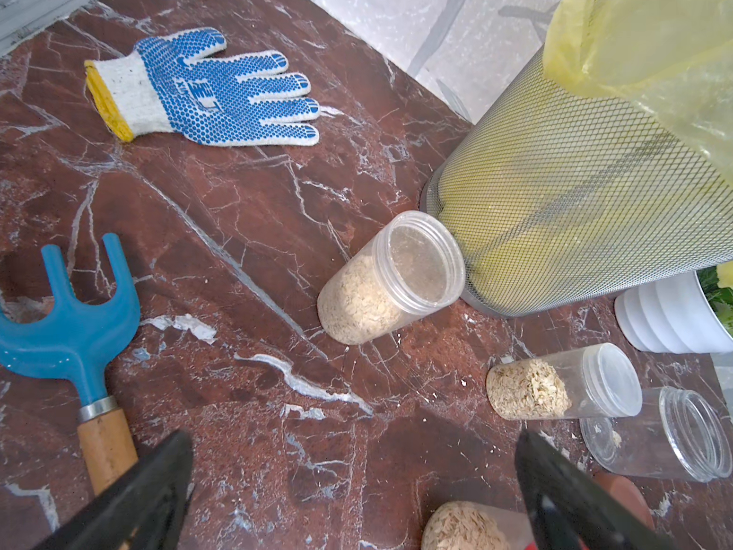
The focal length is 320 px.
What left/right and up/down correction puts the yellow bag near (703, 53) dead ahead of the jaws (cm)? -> 16.9 right, then 10.6 up
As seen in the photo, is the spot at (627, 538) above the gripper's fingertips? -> no
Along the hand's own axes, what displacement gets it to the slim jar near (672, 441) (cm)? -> 31.2 right, then 19.7 down, then 14.5 forward
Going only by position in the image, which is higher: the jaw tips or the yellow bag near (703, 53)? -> the yellow bag near (703, 53)
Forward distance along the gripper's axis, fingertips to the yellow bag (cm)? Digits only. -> 12.0
